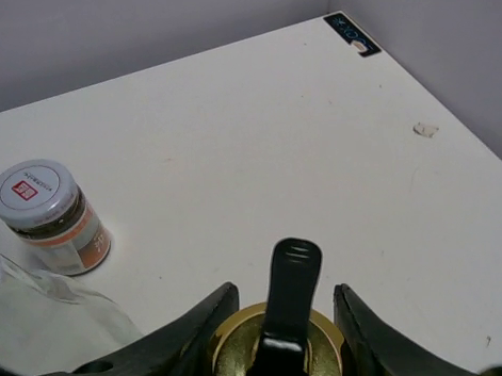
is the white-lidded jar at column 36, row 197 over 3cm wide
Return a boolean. true
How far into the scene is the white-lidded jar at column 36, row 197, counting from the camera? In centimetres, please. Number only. 32.0
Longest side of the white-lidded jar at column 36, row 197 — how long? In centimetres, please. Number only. 10.6
